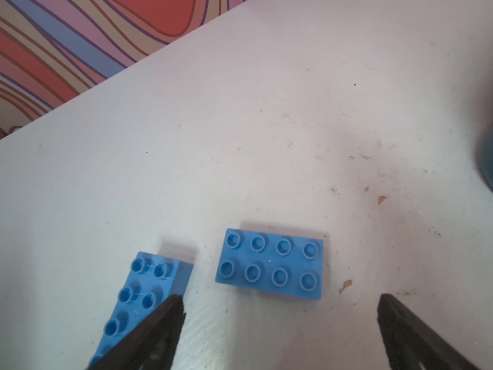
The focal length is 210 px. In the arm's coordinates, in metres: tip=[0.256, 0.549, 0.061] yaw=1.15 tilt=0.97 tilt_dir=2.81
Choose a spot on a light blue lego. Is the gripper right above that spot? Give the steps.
Light blue lego: at (271, 263)
Spot straight below the gripper: (283, 306)
Error right in the picture ~ -0.005 m
Error up in the picture ~ 0.022 m
Picture right, in the arm's axes = (cos(yaw), sin(yaw)) = (cos(1.15), sin(1.15)) = (0.408, 0.913)
Picture up, in the arm's axes = (-sin(yaw), cos(yaw)) = (-0.913, 0.408)
Move = error right * picture right + error up * picture up = -0.005 * (0.408, 0.913) + 0.022 * (-0.913, 0.408) = (-0.022, 0.004) m
Target = tip + move = (0.256, 0.549) + (-0.022, 0.004) = (0.234, 0.553) m
Length of the move = sqrt((-0.022)**2 + 0.004**2) = 0.022 m
Lined up (within 0.02 m)? 0.022 >= 0.02, so no
